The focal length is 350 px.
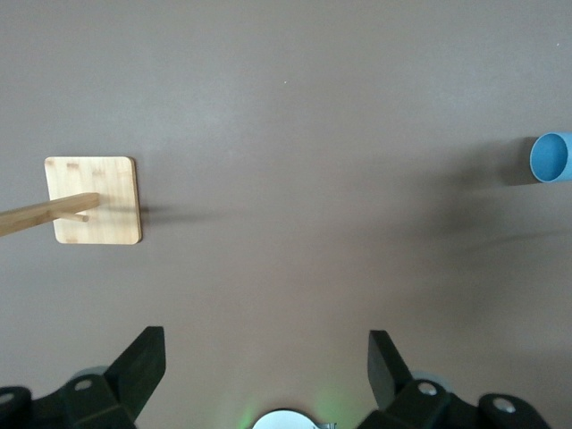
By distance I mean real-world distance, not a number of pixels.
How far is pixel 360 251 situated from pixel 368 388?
0.288 m

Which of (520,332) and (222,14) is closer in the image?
(222,14)

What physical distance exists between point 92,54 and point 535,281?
87.4 centimetres

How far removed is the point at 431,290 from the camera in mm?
639

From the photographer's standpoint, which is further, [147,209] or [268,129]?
[147,209]

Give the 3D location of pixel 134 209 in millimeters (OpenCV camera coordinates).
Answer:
(-278, -16, 622)

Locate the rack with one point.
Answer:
(93, 199)

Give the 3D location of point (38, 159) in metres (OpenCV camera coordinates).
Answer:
(-0.450, -0.106, 0.618)

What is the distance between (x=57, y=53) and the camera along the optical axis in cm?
57.7

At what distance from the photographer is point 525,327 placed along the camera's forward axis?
0.646m

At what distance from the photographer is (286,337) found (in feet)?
2.207

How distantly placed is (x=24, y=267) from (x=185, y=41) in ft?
1.725

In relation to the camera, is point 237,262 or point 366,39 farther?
point 237,262

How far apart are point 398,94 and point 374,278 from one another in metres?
0.323

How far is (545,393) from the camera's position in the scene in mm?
674

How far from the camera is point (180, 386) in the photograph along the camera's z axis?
70.9 cm

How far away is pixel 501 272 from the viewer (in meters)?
0.625

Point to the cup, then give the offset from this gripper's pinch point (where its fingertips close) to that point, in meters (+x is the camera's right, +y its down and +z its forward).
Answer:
[550, 157], offset (0.428, -0.159, 0.382)

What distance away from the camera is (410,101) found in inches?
22.39
